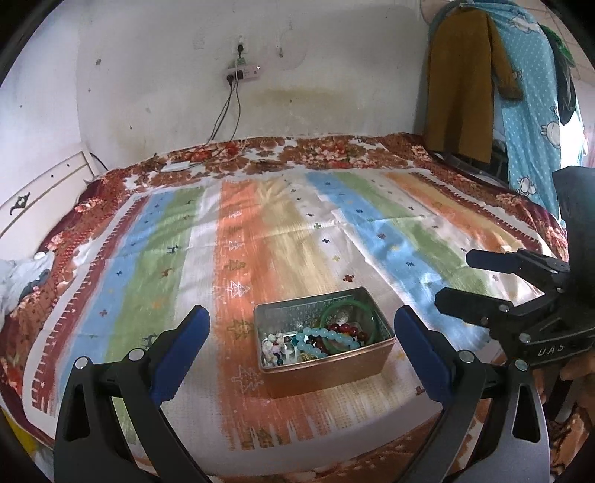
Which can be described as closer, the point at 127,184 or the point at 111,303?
the point at 111,303

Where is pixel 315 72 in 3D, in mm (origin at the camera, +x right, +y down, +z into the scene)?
(74, -920, 958)

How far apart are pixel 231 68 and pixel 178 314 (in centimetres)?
113.3

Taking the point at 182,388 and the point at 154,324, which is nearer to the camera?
the point at 182,388

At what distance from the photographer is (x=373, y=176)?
880 mm

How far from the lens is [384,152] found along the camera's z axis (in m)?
1.102

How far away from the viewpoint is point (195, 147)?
1021 millimetres

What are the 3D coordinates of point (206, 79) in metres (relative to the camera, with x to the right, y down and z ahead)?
(-0.474, -0.827, 0.840)

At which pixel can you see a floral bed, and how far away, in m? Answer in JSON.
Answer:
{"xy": [335, 149], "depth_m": 1.081}

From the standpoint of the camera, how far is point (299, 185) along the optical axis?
2.461ft

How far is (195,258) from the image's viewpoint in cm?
43.5

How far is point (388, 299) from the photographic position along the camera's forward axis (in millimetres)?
340

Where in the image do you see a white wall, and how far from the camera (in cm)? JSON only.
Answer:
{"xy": [167, 74], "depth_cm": 75.6}

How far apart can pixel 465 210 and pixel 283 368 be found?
793 mm

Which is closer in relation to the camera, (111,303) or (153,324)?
(153,324)

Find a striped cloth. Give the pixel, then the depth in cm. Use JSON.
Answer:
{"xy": [283, 230], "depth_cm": 52.1}

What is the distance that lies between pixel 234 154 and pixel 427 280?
0.981 meters

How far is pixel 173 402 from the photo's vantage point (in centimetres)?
19.1

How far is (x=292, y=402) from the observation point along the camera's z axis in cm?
21.2
